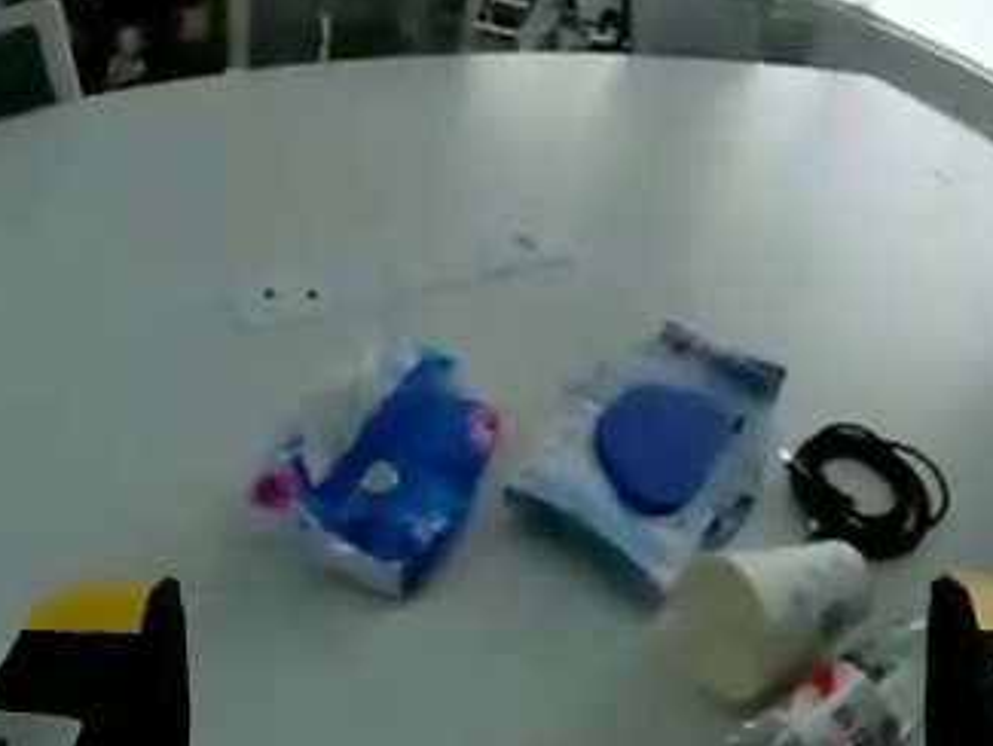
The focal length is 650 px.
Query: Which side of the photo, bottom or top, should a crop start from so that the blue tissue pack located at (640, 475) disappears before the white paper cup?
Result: top
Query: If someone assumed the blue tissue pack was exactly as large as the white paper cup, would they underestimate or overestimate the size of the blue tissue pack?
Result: underestimate
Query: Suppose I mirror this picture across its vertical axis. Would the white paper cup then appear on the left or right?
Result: left
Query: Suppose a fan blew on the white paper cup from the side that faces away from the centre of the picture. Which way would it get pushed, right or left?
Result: left
